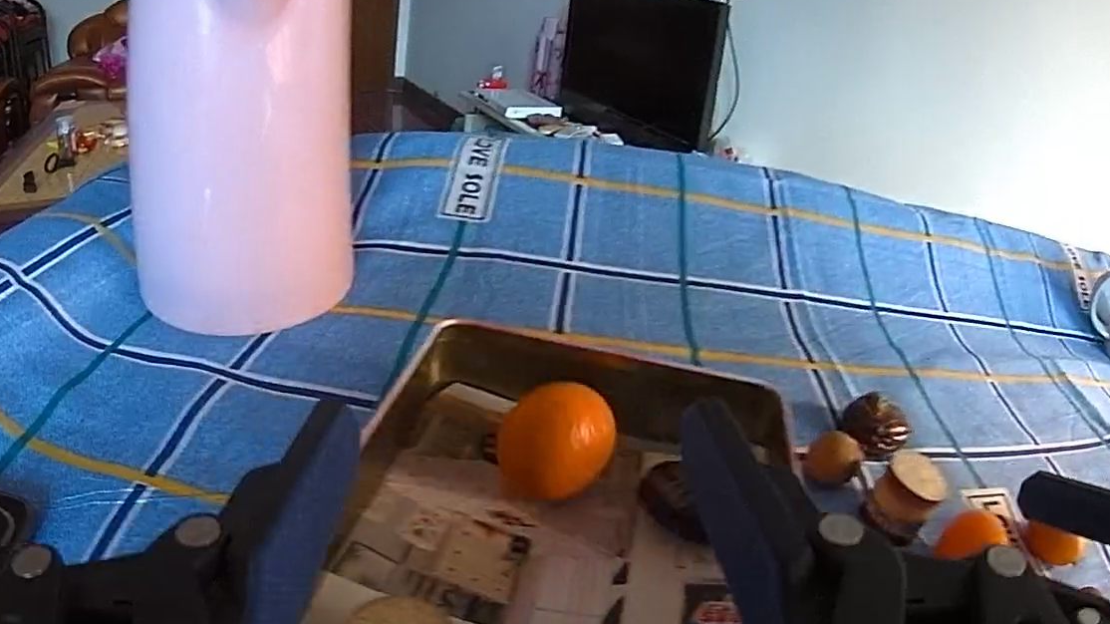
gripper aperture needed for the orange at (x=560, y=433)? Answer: Roughly 0.045 meters.
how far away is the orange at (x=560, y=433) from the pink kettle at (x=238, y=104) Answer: Roughly 0.206 meters.
